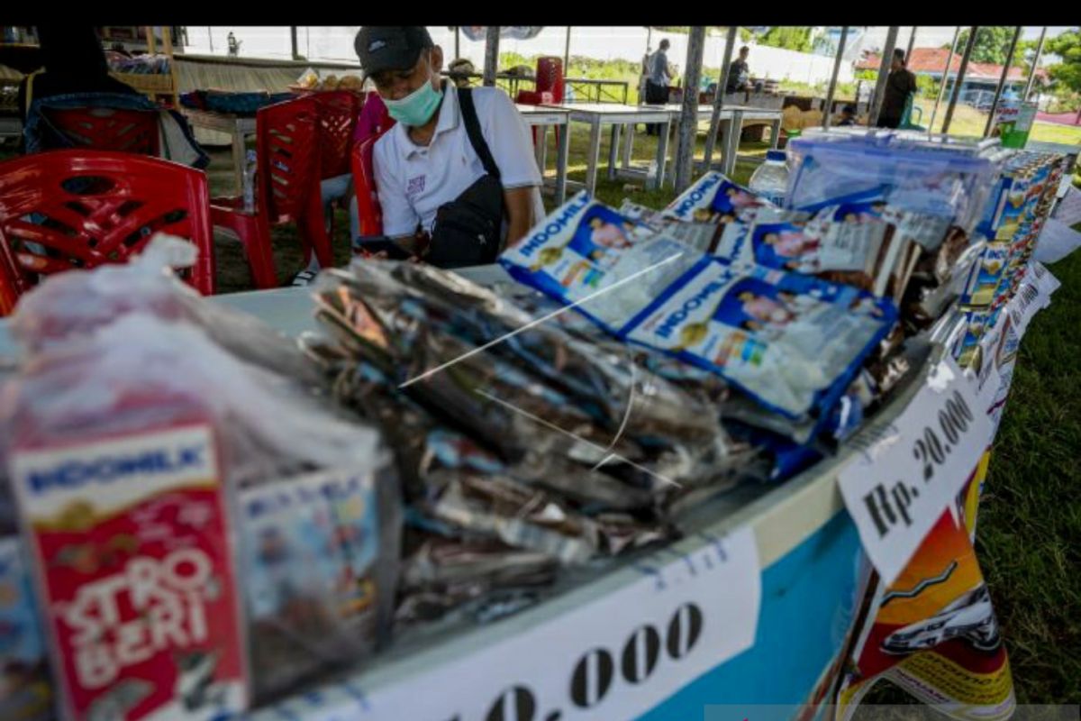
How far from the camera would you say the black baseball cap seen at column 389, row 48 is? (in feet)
6.6 feet.
